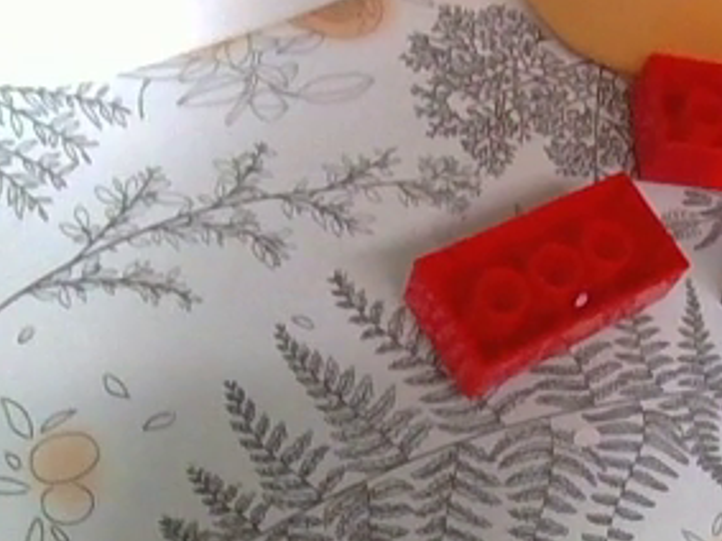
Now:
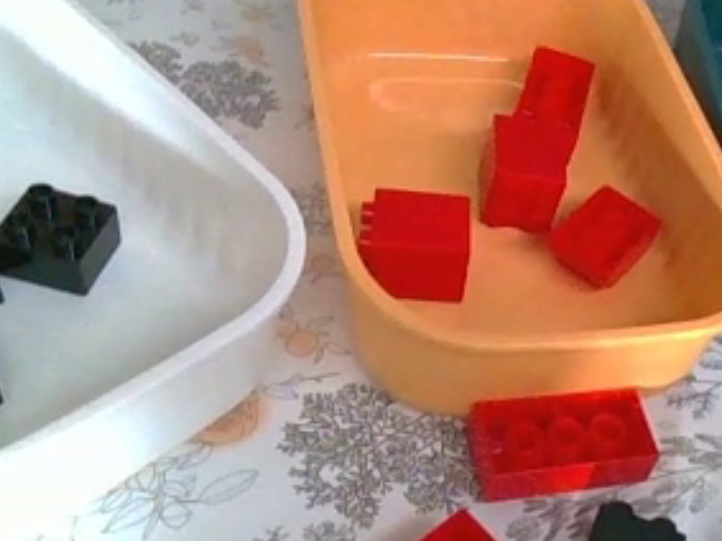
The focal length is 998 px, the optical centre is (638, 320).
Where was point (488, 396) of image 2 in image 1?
[670, 49]
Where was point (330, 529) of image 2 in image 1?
[452, 166]
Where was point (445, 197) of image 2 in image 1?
out of view
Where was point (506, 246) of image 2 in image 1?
out of view
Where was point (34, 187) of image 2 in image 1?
out of view
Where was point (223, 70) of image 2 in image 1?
out of view
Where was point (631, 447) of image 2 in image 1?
out of view
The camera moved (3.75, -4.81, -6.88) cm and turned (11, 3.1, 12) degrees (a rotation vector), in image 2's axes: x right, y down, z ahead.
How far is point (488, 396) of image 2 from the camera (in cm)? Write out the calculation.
Same point in image 1: (670, 49)
Lens distortion: small
With the camera's turn undone = (670, 49) rotated by (-11, -3.1, -12) degrees = (580, 250)
Disparity in y = 250 - 396 = -146 px
Pixels from centre = 250 - 320 = -70 px
Depth = (focal length * move down - pixels from centre * move ahead) / disparity = (998 * (-4.81) - (-70) * (-6.88)) / (-146) = (-4800.38 - 481.6) / (-146) = -5281.98 / (-146) = 36.2 cm
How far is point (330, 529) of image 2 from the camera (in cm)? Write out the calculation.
Same point in image 1: (452, 166)
Lens distortion: small
With the camera's turn undone = (452, 166) rotated by (-11, -3.1, -12) degrees = (389, 405)
Disparity in y = 405 - 529 = -124 px
Pixels from centre = 405 - 320 = 85 px
Depth = (focal length * move down - pixels from centre * move ahead) / disparity = (998 * (-4.81) - 85 * (-6.88)) / (-124) = (-4800.38 - (-584.8)) / (-124) = -4215.58 / (-124) = 34.0 cm
